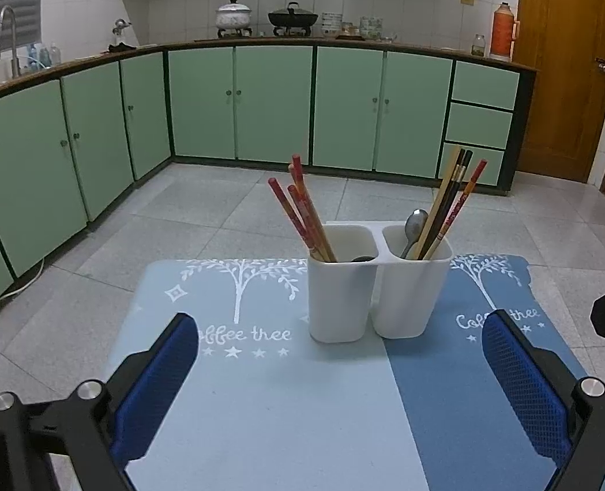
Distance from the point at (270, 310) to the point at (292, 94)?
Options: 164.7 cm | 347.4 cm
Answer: 164.7 cm
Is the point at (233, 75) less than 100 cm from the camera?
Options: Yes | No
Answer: No
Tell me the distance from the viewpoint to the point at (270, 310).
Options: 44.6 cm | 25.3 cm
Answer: 44.6 cm
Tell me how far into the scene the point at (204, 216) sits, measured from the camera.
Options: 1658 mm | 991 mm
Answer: 1658 mm
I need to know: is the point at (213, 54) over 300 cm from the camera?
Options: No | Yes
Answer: No
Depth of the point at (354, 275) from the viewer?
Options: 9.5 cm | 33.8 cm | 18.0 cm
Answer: 33.8 cm
